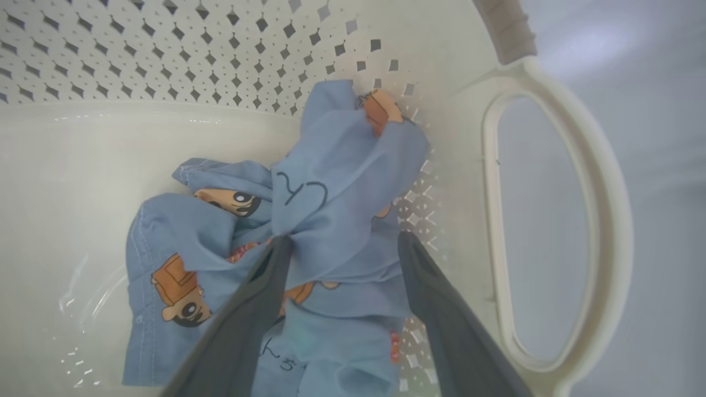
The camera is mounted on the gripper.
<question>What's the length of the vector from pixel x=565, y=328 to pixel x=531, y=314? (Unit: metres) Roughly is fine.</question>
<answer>about 0.06 metres</answer>
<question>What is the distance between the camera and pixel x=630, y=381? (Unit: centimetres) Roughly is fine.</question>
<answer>about 30 centimetres</answer>
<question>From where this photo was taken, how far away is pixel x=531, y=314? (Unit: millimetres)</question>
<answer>about 295 millimetres</answer>
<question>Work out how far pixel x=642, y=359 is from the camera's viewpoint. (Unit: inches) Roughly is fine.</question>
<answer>about 12 inches</answer>
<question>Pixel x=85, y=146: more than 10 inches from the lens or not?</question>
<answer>no</answer>
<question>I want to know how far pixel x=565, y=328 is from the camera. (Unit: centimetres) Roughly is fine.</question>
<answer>about 31 centimetres</answer>
